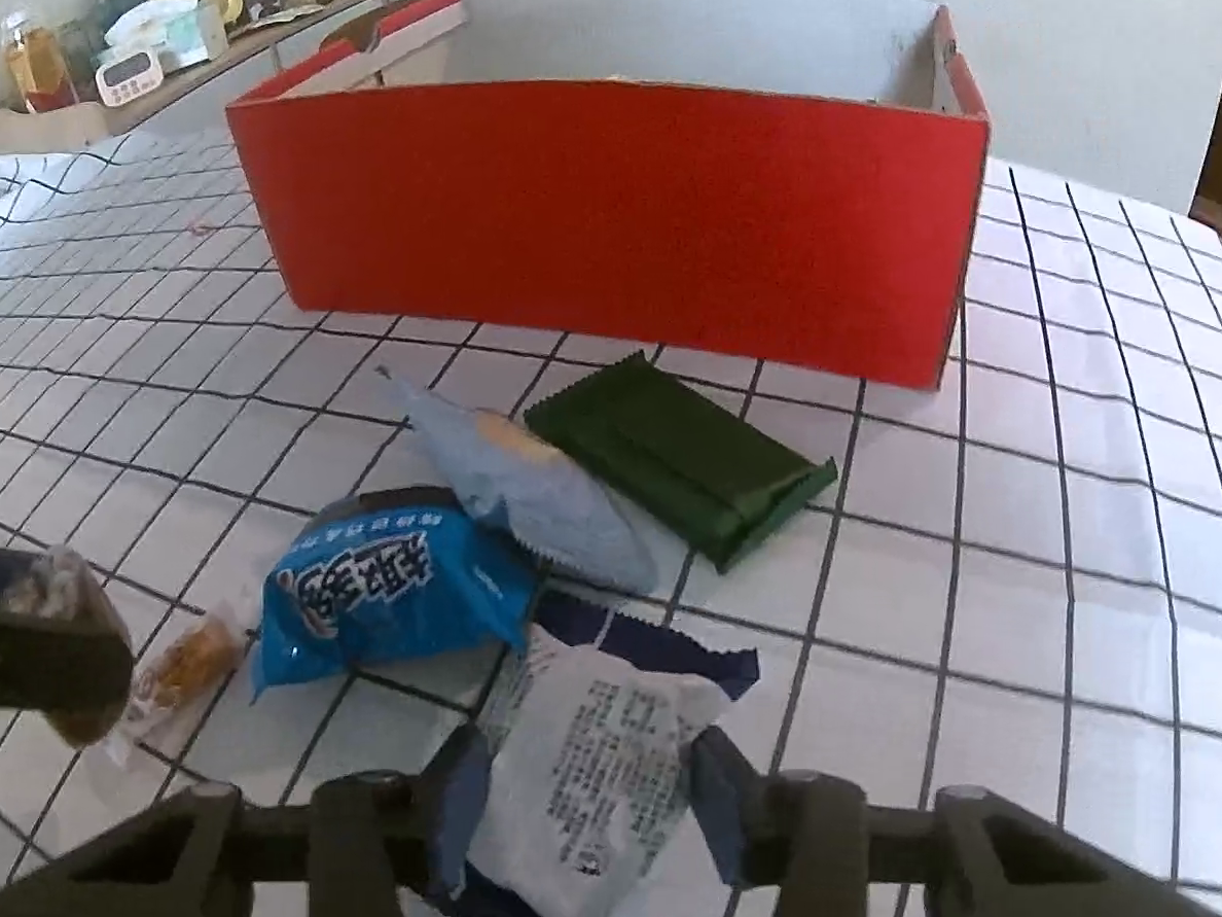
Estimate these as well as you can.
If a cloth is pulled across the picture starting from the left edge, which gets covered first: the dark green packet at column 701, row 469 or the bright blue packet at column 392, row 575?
The bright blue packet
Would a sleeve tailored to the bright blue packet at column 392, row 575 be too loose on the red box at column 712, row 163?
No
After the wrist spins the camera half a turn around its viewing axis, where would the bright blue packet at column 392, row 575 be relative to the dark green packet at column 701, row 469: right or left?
Right
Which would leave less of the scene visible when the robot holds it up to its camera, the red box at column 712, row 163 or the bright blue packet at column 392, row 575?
The red box
